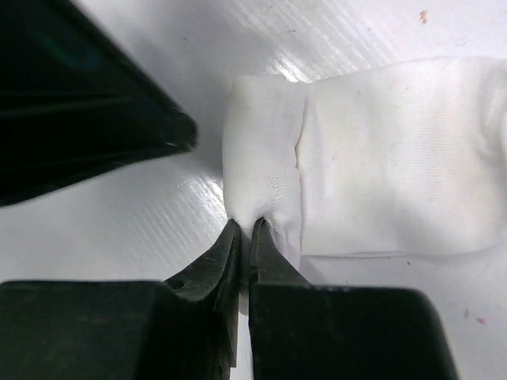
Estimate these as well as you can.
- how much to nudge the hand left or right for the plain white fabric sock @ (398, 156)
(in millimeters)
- right 71 mm
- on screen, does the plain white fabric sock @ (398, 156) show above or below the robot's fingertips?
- above
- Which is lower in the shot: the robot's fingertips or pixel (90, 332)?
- pixel (90, 332)
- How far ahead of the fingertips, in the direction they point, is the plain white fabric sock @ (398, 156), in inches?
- ~1.0 in
